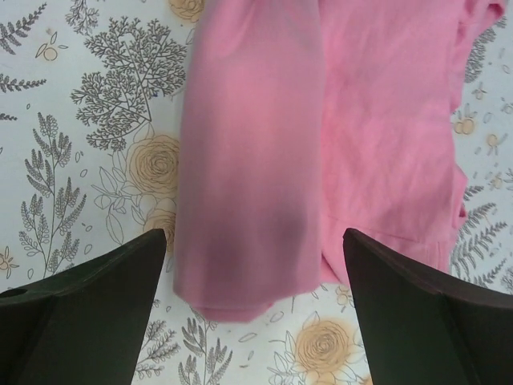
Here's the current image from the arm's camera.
> whats the distance to the pink t-shirt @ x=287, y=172 from the gripper fingers
In mm, please.
roughly 43 millimeters
